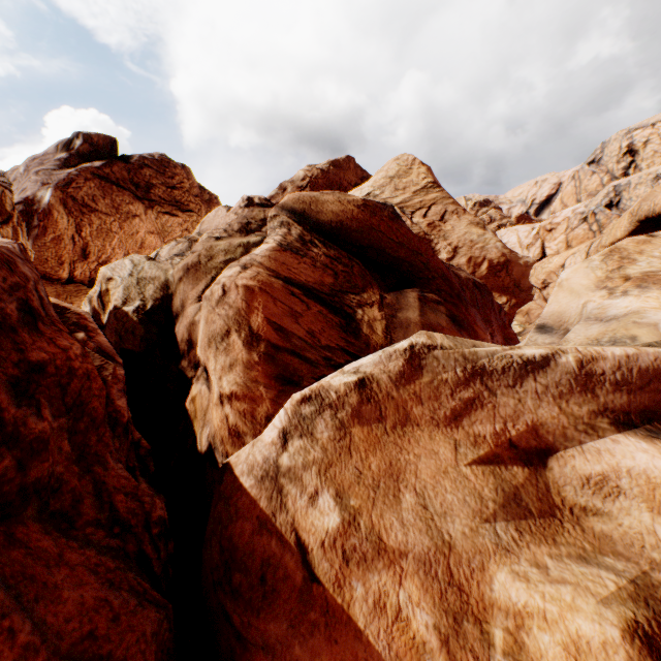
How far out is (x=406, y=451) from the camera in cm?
431

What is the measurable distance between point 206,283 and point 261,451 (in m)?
7.54

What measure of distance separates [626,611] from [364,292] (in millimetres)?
7886

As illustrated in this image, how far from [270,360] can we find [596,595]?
5761mm

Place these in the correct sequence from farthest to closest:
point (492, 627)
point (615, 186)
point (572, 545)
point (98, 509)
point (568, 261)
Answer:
point (615, 186)
point (568, 261)
point (98, 509)
point (572, 545)
point (492, 627)

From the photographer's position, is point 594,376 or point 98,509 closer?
point 594,376

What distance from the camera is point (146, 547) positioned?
4582mm

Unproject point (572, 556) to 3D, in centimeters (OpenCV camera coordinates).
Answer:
(255, 238, 348)

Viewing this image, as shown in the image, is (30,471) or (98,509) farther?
(98,509)

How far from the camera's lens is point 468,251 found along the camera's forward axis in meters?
34.9

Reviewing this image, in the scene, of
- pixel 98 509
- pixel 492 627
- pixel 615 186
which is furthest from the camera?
pixel 615 186

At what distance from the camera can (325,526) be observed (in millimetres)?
3832

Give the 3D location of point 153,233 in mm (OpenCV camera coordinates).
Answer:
(-16070, -8761, 29984)

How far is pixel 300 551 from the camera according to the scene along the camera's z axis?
3803mm

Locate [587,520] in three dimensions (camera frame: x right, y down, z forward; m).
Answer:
(2.81, 2.07, 3.61)

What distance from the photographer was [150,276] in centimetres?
1173

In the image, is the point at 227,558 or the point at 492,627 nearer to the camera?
the point at 492,627

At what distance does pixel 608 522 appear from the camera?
348 centimetres

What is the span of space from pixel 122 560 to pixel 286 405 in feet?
8.56

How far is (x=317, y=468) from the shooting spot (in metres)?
4.22

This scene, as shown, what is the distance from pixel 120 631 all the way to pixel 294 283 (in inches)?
282

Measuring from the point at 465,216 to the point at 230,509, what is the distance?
41291 millimetres

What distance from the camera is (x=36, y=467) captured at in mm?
3461
